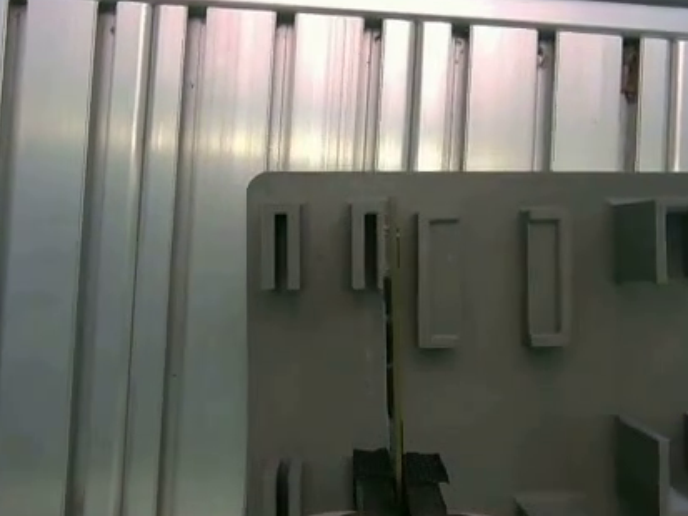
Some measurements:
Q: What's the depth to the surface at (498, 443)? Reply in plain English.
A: The camera is separated from the surface at (498, 443) by 29.1 centimetres.
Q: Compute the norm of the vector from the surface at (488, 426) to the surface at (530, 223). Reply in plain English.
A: Between the surface at (488, 426) and the surface at (530, 223), the distance is 9.0 centimetres.
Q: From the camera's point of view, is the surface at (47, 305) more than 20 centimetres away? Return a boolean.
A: True
